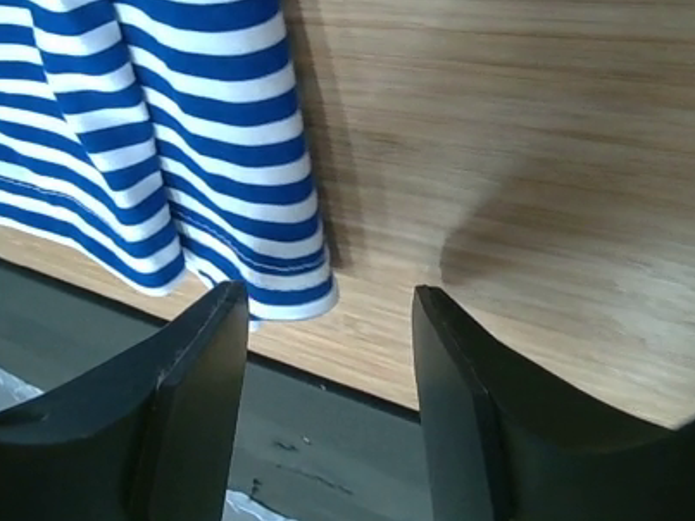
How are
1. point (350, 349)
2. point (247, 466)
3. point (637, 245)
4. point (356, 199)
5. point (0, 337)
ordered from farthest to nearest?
point (0, 337), point (247, 466), point (350, 349), point (356, 199), point (637, 245)

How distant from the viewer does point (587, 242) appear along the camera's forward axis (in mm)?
124

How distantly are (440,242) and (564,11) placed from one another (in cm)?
5.9

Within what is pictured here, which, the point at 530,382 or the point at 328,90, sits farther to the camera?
the point at 328,90

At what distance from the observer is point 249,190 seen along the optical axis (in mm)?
138

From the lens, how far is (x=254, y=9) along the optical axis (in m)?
0.113

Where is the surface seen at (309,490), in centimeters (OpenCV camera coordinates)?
(-1.5, 9.1, 27.4)

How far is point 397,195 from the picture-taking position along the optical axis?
14.1cm

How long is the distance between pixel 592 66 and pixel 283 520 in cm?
27.0

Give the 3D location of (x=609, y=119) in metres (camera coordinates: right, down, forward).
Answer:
(0.041, -0.022, 0.105)

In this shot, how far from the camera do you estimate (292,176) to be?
0.136 metres

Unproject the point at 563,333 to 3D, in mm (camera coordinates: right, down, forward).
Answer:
(45, 15, 144)

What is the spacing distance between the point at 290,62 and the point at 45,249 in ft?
0.578

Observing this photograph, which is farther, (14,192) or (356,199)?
(14,192)

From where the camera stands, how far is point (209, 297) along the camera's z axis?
0.125 m

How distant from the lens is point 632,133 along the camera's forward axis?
105 millimetres

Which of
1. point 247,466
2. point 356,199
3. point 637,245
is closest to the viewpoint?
point 637,245

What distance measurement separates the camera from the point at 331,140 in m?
0.140

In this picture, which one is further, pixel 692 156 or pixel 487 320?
pixel 487 320

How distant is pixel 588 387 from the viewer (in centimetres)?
15.2

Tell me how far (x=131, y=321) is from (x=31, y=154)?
9.1 centimetres

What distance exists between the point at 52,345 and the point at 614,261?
27.7 centimetres
